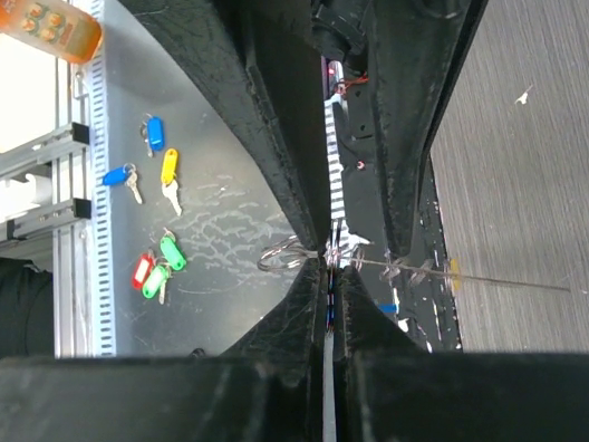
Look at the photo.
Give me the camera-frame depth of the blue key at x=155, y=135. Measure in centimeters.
67.9
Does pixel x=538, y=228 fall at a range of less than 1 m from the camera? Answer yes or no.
yes
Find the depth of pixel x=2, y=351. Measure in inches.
31.9
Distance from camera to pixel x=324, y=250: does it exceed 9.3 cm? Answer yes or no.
yes
